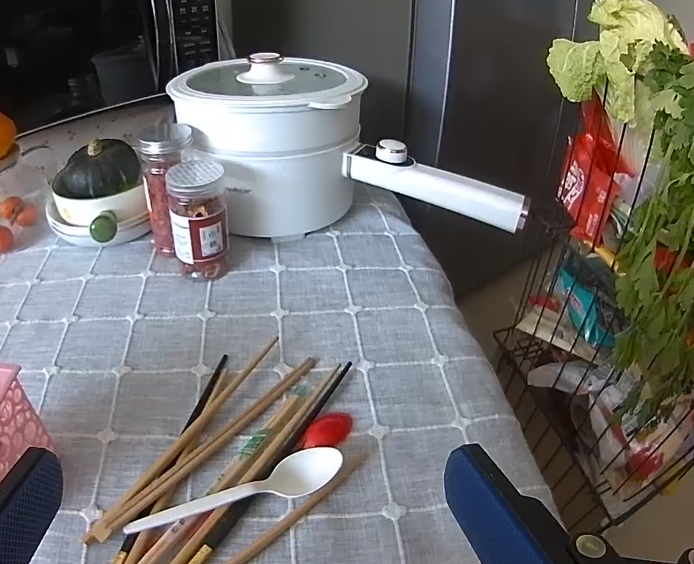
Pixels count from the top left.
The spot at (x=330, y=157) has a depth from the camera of 20 inches.
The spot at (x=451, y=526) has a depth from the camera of 11 inches.
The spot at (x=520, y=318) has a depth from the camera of 22 inches.
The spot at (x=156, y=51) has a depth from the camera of 24 inches.
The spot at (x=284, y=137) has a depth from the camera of 18 inches.
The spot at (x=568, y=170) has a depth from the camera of 17 inches.
